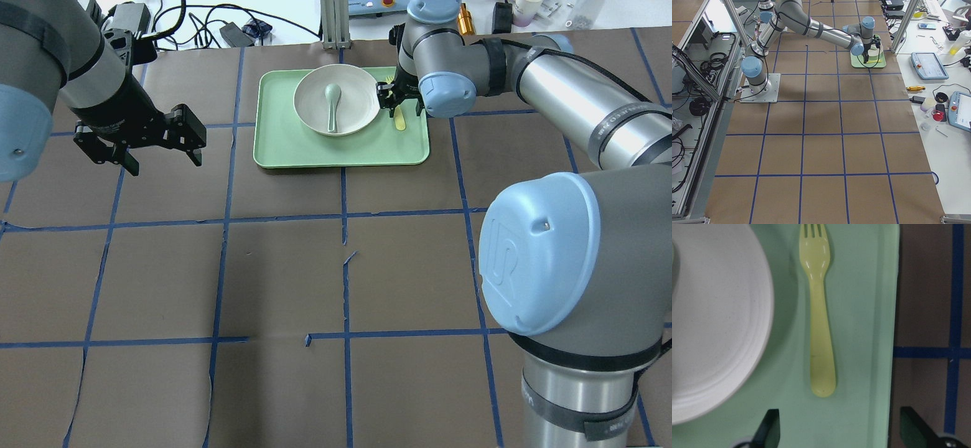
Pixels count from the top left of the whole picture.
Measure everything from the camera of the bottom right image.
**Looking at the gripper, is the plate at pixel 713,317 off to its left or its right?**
left

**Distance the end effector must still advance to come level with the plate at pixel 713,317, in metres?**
roughly 0.040 metres

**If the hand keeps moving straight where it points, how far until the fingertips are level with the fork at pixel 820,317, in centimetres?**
roughly 3.8 centimetres

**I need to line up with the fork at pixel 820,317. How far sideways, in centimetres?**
left 1.4 centimetres

